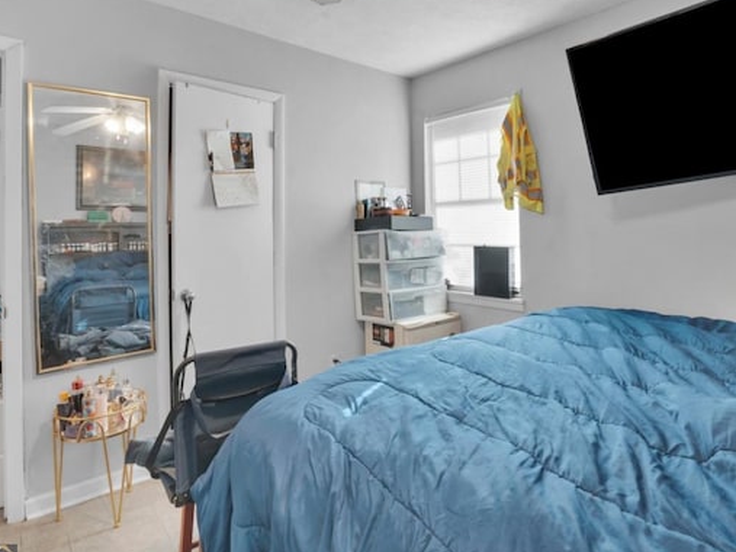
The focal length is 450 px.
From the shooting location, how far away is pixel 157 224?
2550 mm

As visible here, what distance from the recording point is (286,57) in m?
3.02

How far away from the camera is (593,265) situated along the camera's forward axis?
8.96 feet

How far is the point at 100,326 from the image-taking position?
7.88 feet

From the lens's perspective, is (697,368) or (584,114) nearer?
(697,368)

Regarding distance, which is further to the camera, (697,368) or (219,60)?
(219,60)

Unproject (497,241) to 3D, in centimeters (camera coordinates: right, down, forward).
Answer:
(97, -26, 333)

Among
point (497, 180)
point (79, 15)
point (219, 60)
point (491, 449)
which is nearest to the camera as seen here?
point (491, 449)

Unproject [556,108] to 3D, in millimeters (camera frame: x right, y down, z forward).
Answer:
(1201, -1065, 2795)

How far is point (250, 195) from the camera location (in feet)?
9.28

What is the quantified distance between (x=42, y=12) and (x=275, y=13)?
1125mm

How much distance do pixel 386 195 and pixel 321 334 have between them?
1.21 m

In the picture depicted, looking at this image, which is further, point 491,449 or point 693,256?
point 693,256

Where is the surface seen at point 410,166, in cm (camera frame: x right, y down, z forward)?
(36, -93, 379)

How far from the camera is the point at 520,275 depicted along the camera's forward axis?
3.12 metres

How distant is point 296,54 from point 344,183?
3.03 ft

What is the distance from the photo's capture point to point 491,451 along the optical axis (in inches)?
36.4

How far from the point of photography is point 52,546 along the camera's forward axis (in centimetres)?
200

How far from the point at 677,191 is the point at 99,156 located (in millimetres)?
3036

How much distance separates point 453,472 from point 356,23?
106 inches

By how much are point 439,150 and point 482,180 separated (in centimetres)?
49

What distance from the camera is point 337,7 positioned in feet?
8.34

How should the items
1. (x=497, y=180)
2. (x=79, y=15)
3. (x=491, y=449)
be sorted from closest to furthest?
(x=491, y=449) → (x=79, y=15) → (x=497, y=180)
